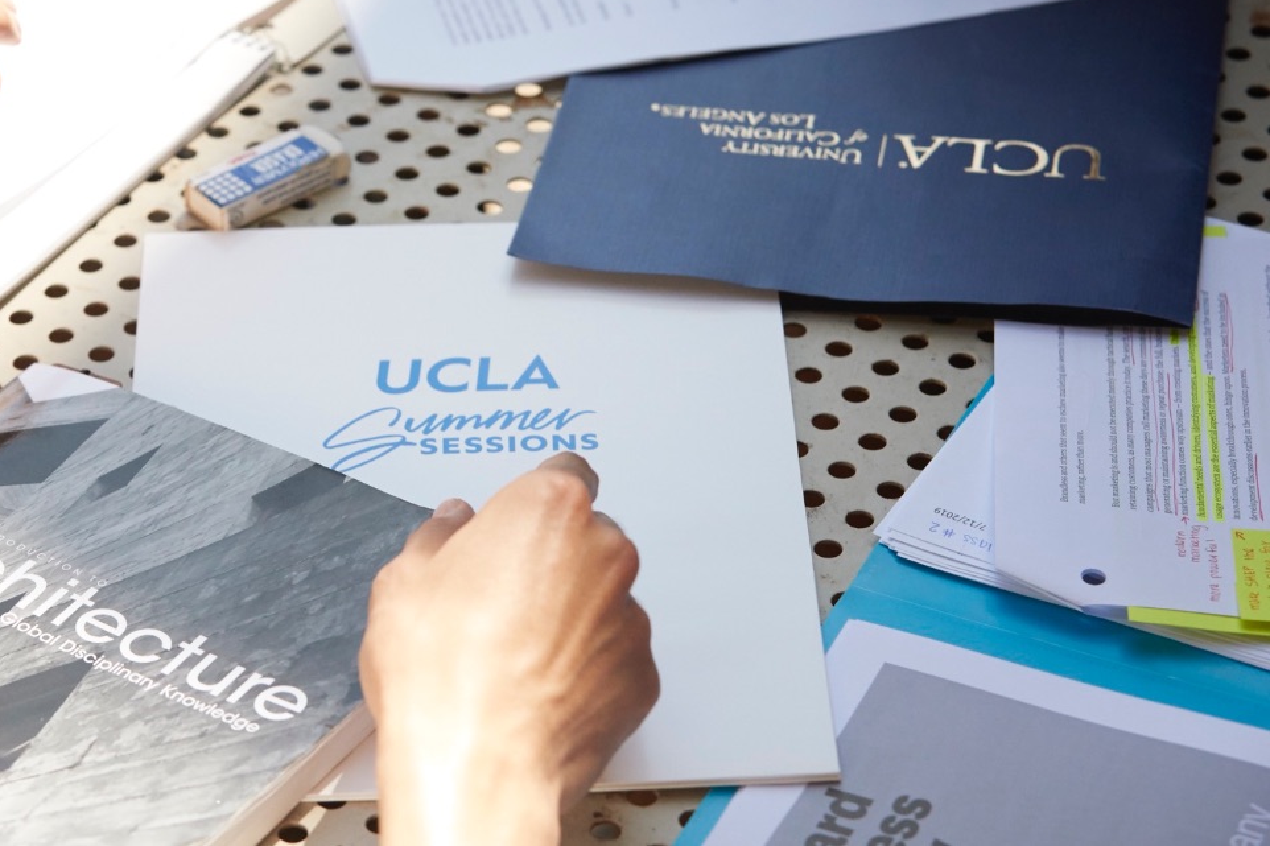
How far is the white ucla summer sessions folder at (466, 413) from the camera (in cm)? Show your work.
Edges: (133, 387), (790, 387)
True size ≈ 22.7 cm
Size in the image = 790 − 133 = 657 px
Focal length ≈ 3610 px
Distance = focal length × true size ÷ size in the image = 3610 × 22.7 ÷ 657 = 124.7 cm
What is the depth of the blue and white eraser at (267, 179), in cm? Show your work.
Edges: (188, 213), (342, 143)
True size ≈ 6.2 cm
Size in the image = √((342 − 188)² + (213 − 143)²) = 169 px
Distance = focal length × true size ÷ size in the image = 3610 × 6.2 ÷ 169 = 132.4 cm
